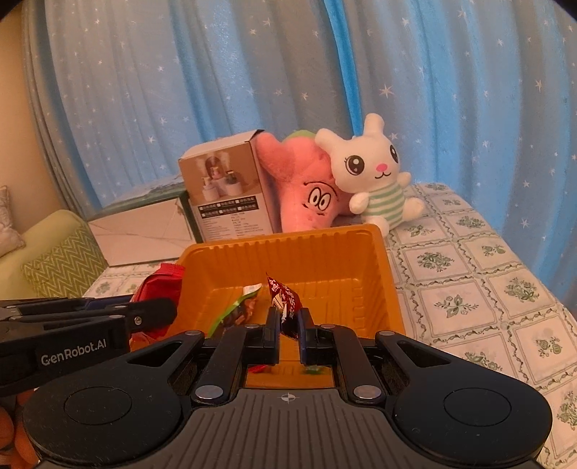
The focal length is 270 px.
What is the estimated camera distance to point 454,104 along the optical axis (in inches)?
18.92

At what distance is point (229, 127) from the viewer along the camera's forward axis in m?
0.70

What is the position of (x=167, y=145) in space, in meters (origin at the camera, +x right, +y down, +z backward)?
(-0.391, -0.339, -0.770)

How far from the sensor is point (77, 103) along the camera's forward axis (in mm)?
806

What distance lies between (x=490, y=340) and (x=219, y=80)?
783mm

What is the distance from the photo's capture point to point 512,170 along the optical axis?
1.634 feet

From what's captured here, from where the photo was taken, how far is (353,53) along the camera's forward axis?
443mm

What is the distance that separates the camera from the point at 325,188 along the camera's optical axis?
1.417 ft

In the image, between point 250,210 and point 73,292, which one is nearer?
point 250,210

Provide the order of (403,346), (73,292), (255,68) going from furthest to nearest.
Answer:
(73,292) > (255,68) > (403,346)

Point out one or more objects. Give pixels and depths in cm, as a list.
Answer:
- green-edged wrapper (236, 310): 30.9 cm
- orange tray (379, 267): 26.2 cm
- green-patterned cloth (469, 289): 28.2 cm
- green cushion (61, 260): 88.9 cm
- dark red patterned snack packet (283, 299): 14.8 cm

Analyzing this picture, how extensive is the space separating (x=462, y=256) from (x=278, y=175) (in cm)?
31.8

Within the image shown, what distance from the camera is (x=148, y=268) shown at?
499 mm

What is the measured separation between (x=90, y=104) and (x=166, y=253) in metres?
0.93

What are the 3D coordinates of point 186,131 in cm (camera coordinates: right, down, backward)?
(-31.5, -36.6, -73.9)

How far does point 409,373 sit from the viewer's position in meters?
0.06

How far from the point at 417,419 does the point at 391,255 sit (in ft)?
1.17

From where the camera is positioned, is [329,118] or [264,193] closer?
[264,193]
